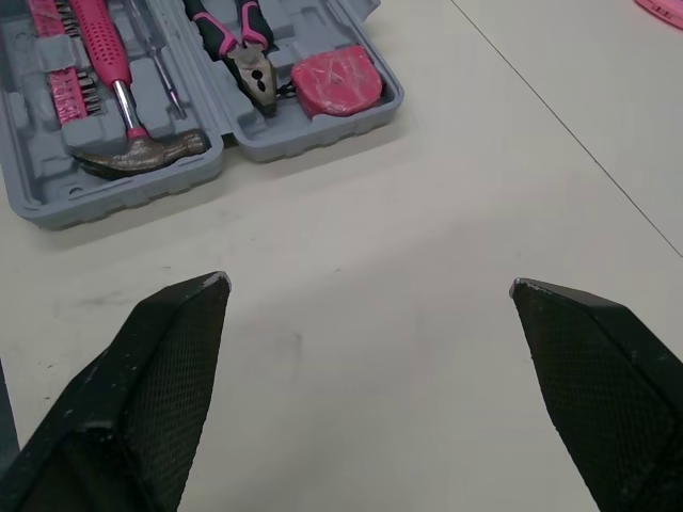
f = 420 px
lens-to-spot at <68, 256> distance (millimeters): 238
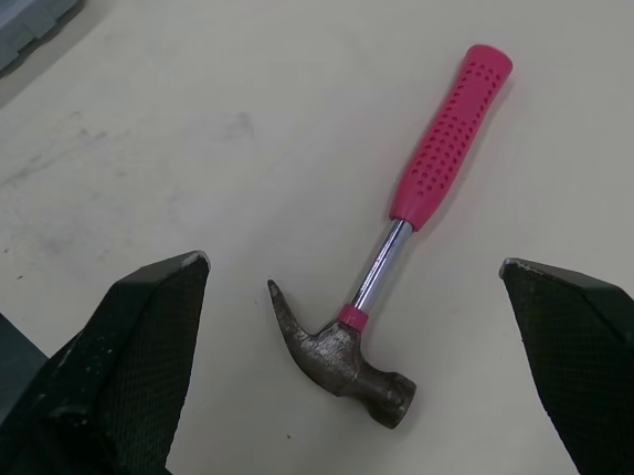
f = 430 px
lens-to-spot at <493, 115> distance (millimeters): 217
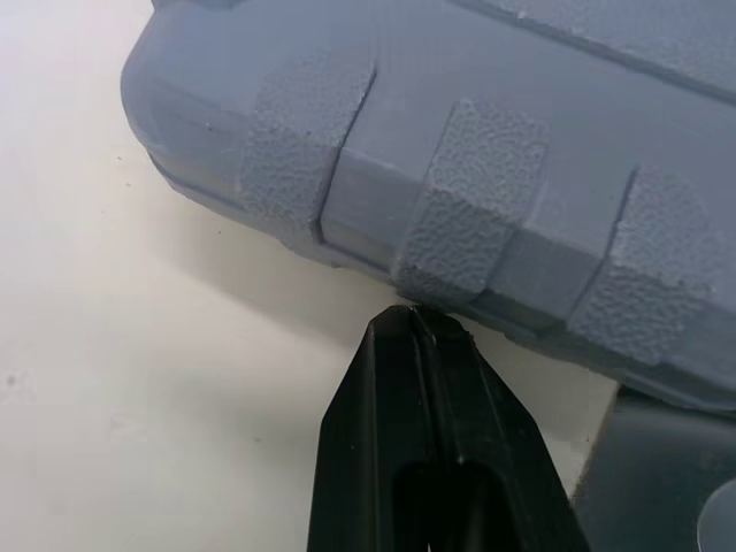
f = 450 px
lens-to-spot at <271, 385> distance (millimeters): 97
